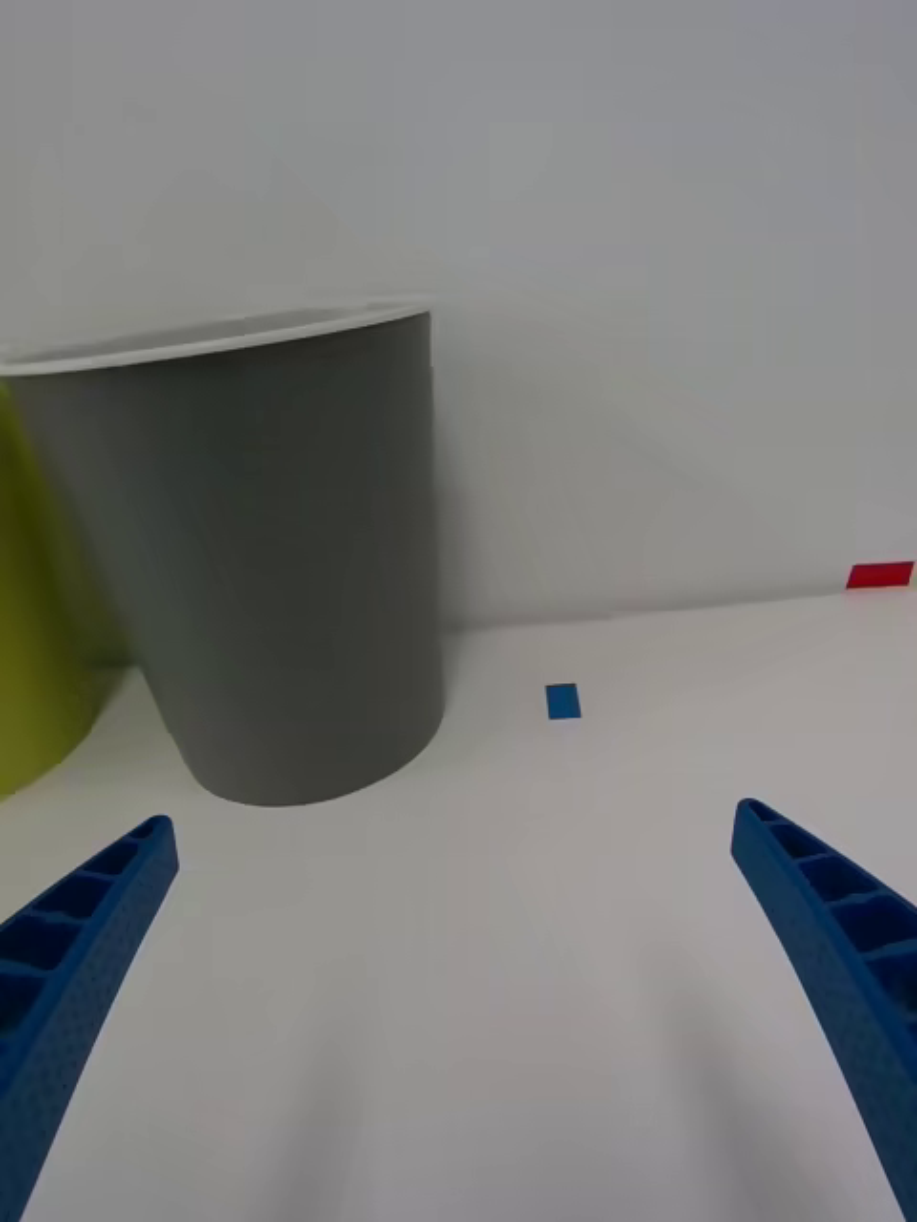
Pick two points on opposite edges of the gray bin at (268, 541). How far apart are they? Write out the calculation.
Actual span ≈ 28.2 cm
Edges: (212, 326), (280, 803)
Span in pixels = √((280 − 212)² + (803 − 326)²) = 482 px
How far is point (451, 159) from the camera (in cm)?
41.7
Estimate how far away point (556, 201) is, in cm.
42.6
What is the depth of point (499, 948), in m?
0.29
